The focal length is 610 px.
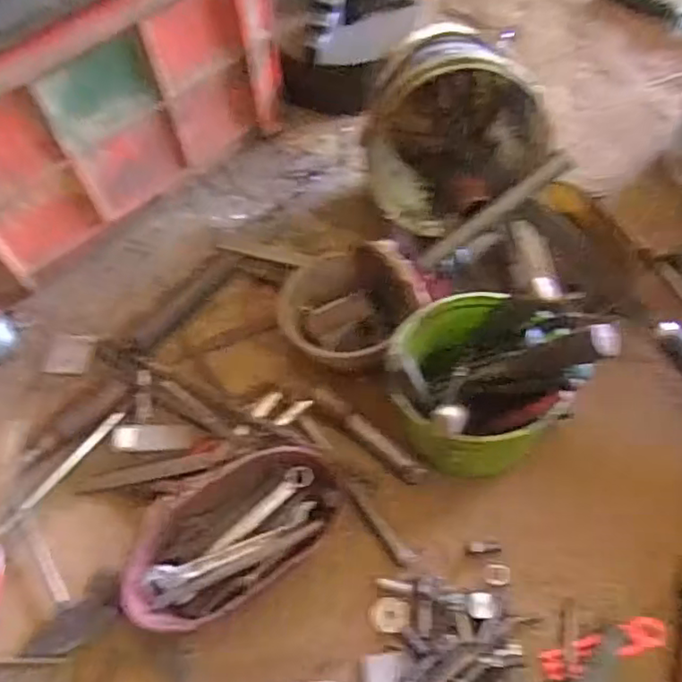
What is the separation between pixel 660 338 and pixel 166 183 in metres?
0.62

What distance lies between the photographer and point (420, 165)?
0.78 m

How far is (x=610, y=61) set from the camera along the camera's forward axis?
0.89m

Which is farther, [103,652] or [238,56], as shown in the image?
[238,56]

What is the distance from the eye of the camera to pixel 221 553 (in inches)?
22.34

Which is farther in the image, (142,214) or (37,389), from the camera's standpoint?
(142,214)

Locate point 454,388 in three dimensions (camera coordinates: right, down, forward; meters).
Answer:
(0.108, 0.046, 0.581)

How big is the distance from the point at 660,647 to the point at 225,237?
659 mm

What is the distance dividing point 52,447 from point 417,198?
0.51 metres

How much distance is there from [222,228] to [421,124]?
294 mm

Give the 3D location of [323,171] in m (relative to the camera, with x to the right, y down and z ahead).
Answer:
(-0.025, -0.239, 0.857)

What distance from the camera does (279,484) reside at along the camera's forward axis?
0.60 meters

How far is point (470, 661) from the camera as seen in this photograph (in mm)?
533

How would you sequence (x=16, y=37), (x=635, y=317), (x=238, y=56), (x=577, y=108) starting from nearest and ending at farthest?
(x=16, y=37) < (x=635, y=317) < (x=238, y=56) < (x=577, y=108)

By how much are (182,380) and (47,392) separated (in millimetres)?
153

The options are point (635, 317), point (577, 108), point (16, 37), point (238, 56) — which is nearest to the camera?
point (16, 37)

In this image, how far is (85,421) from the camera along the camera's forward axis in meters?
0.67

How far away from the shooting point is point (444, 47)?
652mm

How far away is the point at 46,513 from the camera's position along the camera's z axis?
61.2 centimetres

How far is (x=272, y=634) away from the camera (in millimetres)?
559

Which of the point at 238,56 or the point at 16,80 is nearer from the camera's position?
the point at 16,80

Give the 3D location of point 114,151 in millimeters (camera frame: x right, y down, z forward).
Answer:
(-268, -224, 718)

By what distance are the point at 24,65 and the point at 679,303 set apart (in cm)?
73.2
